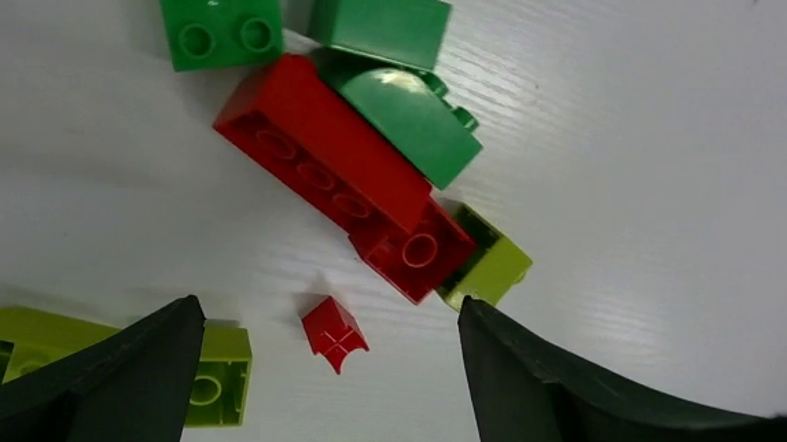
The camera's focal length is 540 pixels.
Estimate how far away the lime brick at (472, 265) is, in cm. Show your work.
Real size ~ 3.0 cm
Opposite edges: (446, 300), (499, 232)
Size in the image = sqrt((499 - 446)**2 + (300 - 232)**2) = 86 px
Distance = focal length * real size / size in the image = 540 * 3.0 / 86 = 18.8 cm
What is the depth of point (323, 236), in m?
0.20
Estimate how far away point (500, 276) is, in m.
0.19
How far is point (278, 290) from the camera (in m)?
0.20
